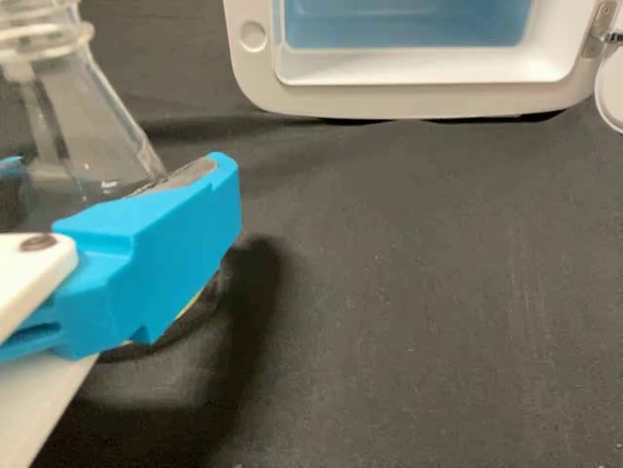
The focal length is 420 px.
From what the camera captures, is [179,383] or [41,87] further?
[179,383]

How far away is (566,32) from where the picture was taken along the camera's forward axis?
30.4 cm

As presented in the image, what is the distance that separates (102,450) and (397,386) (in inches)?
3.89

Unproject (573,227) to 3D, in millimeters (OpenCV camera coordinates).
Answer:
(133, -4, 214)

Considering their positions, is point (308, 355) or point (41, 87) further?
point (308, 355)

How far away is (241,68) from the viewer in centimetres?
30.8

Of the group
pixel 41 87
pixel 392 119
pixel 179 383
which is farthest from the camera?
pixel 392 119

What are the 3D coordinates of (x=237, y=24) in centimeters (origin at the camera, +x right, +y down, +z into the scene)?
(-4.8, -14.2, 29.0)

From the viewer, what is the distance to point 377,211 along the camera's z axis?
23.2 centimetres

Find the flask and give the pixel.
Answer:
(79,128)

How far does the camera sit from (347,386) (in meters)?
0.149

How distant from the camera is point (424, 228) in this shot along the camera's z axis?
0.713ft

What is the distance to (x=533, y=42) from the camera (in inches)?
13.79

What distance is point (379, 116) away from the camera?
0.327 m

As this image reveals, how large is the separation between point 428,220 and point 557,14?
220 millimetres

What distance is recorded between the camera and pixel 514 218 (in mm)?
221

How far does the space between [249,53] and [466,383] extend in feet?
0.836

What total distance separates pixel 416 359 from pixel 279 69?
0.238 meters
